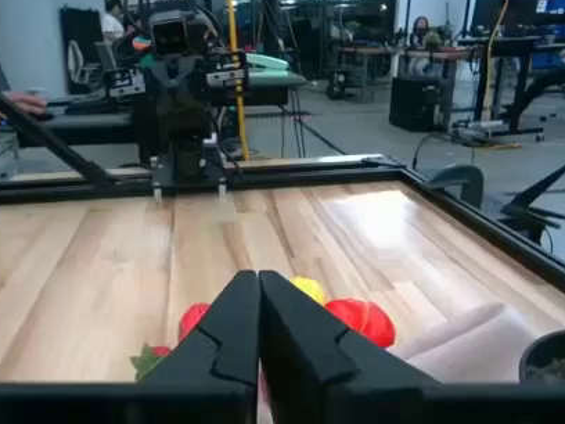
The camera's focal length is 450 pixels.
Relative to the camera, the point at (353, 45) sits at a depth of 188.2 in.
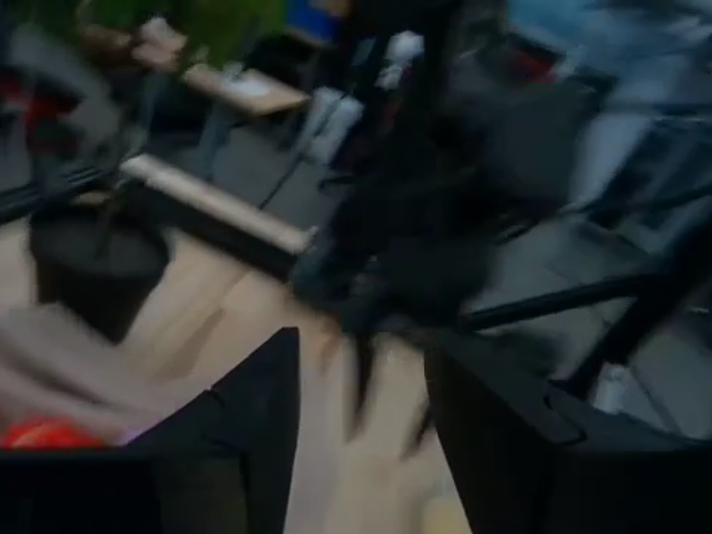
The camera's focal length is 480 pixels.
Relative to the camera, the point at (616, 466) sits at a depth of 2.0 in.
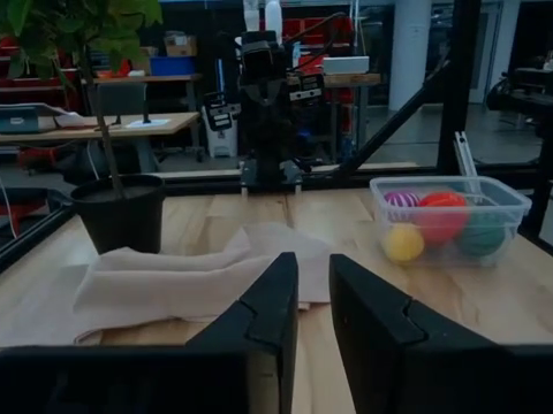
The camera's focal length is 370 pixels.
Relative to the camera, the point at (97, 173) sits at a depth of 96.1 in.
